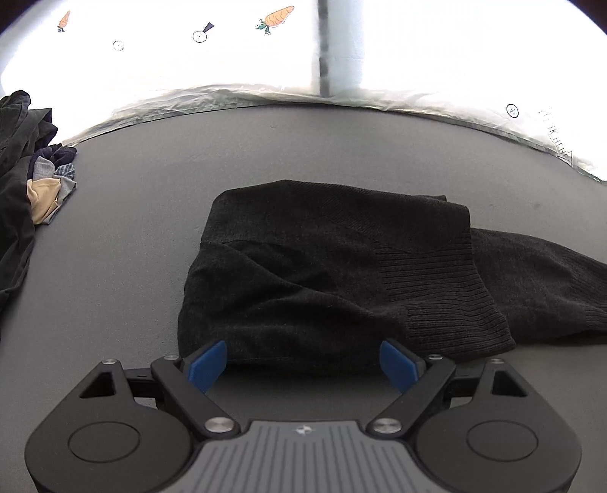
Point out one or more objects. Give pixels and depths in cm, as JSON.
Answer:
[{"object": "black sweater", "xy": [334, 276], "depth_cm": 20.8}, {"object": "gray table", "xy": [132, 235], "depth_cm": 28.6}]

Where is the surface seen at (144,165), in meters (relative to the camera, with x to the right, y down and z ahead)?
(-0.245, -0.175, 0.364)

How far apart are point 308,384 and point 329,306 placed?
2.50 inches

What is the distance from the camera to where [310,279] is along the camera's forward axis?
0.207m

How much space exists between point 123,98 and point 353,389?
0.693 metres

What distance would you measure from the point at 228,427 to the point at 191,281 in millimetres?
154

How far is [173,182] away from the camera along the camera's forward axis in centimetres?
33.2

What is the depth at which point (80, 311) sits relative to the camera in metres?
0.235

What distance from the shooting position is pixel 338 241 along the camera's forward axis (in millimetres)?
214

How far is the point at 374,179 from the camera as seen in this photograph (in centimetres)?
31.1

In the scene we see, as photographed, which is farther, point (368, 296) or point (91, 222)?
point (91, 222)

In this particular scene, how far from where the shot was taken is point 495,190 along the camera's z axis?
0.303m

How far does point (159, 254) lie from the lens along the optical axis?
26.8cm

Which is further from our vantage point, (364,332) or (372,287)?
(372,287)

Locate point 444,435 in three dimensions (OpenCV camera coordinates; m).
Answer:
(0.033, 0.037, 0.054)

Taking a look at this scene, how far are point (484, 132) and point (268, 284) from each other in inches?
19.07

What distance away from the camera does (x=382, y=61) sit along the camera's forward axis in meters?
0.343
